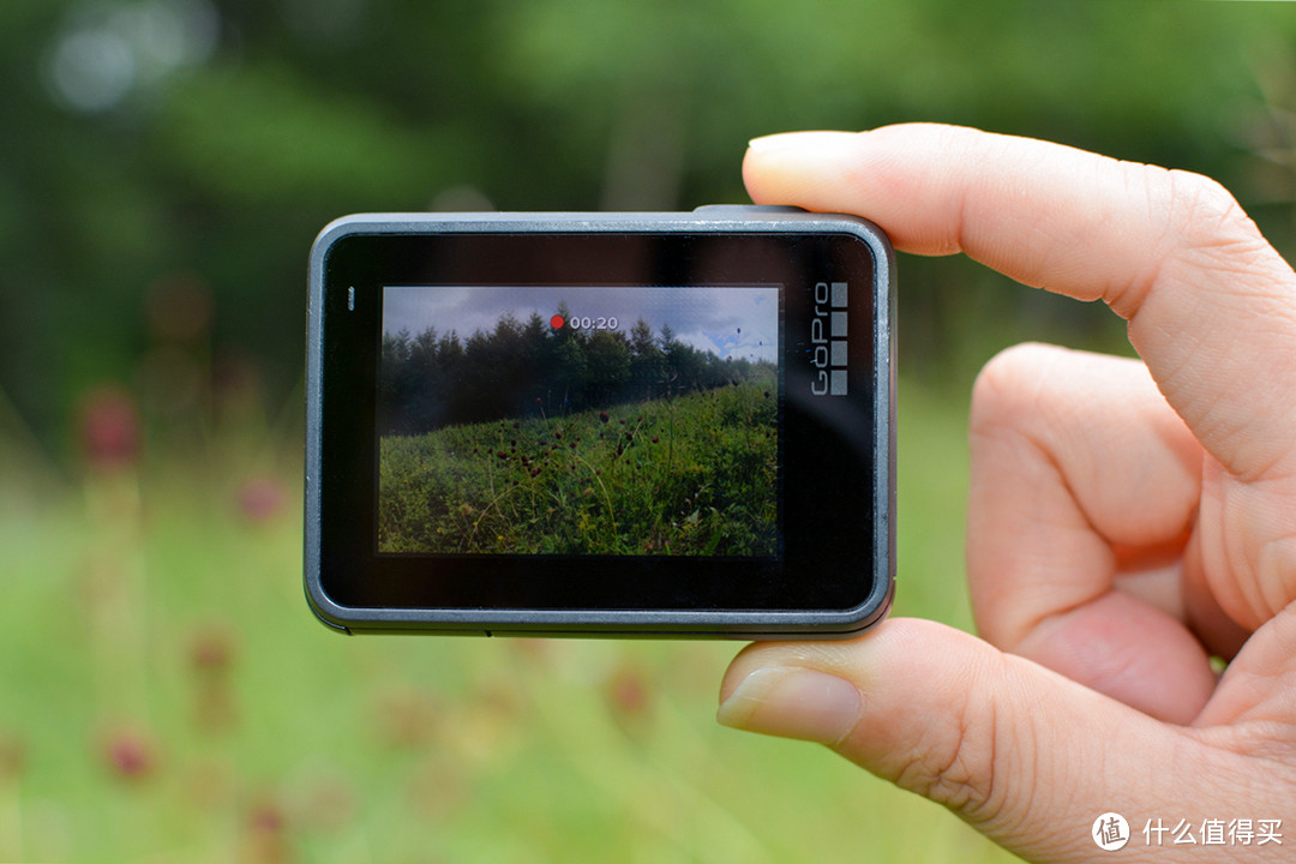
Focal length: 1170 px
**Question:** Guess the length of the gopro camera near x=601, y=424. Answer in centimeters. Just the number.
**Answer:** 6.2

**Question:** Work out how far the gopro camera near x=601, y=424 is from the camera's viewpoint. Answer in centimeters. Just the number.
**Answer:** 12.4

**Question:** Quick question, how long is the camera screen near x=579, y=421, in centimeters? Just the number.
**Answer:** 4.2

